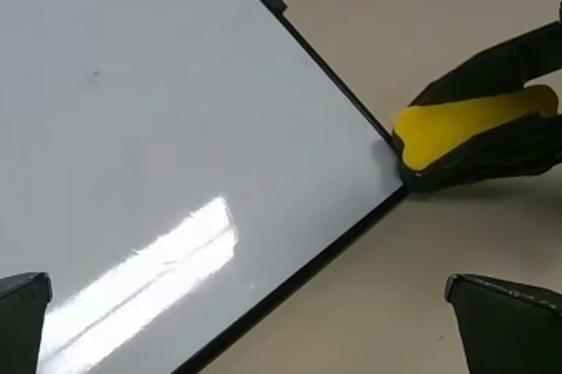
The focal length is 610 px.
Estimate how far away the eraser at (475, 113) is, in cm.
24.6
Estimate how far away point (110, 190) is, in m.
0.210
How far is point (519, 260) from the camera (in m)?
0.248
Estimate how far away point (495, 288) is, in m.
0.092
